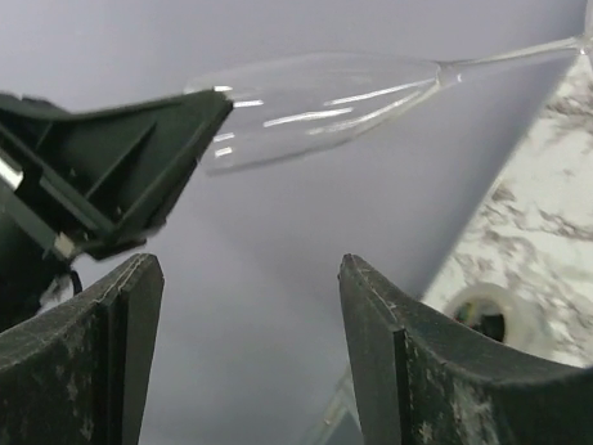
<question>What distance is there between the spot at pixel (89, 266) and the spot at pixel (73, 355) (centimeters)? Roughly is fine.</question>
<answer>54 cm</answer>
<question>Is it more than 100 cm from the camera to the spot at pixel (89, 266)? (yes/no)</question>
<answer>no</answer>
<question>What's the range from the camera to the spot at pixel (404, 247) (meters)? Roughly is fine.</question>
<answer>0.69 m</answer>
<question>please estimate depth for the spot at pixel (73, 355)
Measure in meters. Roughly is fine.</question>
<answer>0.08 m</answer>
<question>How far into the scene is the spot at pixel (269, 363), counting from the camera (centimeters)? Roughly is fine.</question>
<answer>69 cm</answer>
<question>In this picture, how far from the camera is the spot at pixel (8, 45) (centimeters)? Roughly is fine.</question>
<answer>48 cm</answer>
